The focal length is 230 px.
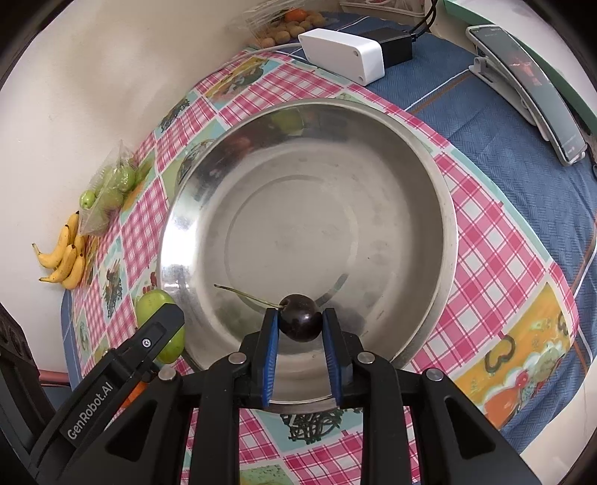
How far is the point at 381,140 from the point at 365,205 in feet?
0.162

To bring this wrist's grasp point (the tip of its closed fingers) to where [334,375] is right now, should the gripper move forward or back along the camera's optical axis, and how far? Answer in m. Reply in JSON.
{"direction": "back", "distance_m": 0.055}

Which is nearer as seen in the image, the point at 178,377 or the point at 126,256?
the point at 178,377

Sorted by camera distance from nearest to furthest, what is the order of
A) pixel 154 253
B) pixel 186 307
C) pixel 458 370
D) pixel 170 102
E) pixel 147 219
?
pixel 458 370 → pixel 186 307 → pixel 154 253 → pixel 147 219 → pixel 170 102

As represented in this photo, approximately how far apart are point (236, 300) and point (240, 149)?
138mm

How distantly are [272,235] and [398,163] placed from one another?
0.360 ft

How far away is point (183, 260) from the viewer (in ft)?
0.648

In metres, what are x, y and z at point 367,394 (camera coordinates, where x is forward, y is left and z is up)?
(0.061, -0.022, -0.044)

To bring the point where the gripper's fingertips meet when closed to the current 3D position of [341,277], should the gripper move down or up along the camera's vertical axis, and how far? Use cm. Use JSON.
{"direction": "up", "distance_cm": 2.3}

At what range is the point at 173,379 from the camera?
61 millimetres

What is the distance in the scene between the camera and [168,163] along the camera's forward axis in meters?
0.277

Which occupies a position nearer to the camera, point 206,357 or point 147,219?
point 206,357

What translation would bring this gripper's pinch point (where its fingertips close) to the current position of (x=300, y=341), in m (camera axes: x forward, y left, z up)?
(-0.014, -0.001, -0.008)

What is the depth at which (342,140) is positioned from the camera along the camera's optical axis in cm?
16.5

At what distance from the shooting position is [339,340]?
87mm

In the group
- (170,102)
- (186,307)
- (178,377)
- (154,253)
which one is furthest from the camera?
(170,102)

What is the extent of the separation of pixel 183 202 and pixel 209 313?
0.354 feet

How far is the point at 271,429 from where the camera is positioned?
14.3cm

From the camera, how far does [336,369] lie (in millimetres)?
71

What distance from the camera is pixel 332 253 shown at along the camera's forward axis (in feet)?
0.520

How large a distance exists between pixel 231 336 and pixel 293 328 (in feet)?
0.280

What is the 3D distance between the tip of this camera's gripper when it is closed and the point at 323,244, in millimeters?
59

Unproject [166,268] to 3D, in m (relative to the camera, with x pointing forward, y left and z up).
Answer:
(0.186, 0.120, -0.011)

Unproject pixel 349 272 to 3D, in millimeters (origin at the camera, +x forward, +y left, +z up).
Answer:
(151, -35, -11)

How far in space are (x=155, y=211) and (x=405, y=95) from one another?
0.327m

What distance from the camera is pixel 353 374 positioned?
2.78 inches
